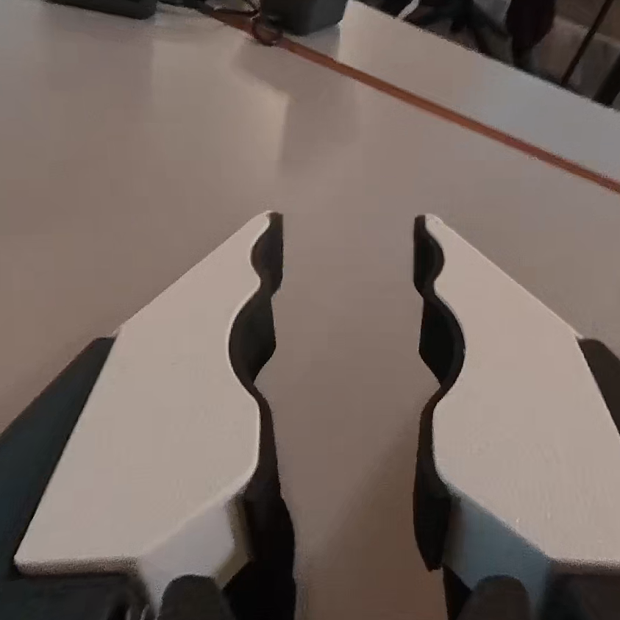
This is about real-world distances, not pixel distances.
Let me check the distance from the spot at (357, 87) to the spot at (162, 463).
0.405 meters.
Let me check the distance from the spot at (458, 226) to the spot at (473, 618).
0.294 meters.
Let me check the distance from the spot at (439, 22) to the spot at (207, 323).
2.582 meters.
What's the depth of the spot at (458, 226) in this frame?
0.333 meters.
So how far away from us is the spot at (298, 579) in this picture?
0.182 meters.
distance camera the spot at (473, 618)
0.059 meters.
